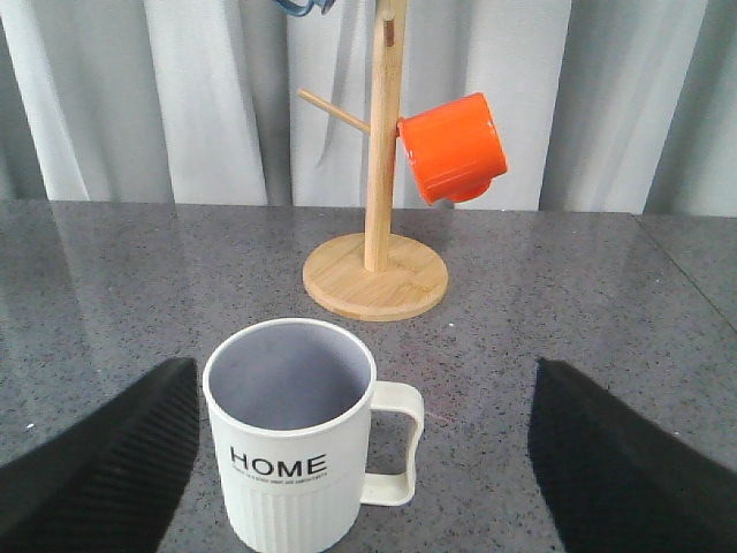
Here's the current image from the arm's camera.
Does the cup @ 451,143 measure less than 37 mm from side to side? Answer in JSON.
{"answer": false}
